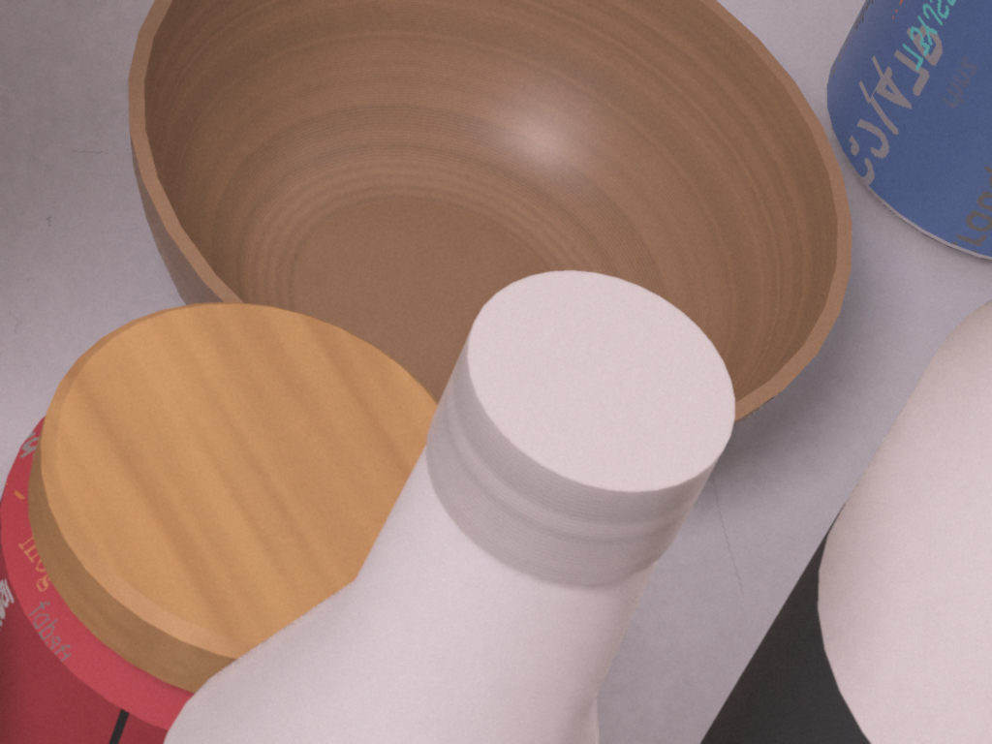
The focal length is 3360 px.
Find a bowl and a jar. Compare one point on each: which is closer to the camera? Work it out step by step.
Bowl: pixel (489, 168), depth ≈ 69.4 cm
Jar: pixel (190, 510), depth ≈ 50.0 cm
Compare the depths: 50.0 < 69.4
Closer to the camera: jar
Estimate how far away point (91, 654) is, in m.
0.500
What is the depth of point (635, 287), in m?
0.370
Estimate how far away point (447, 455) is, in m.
0.362
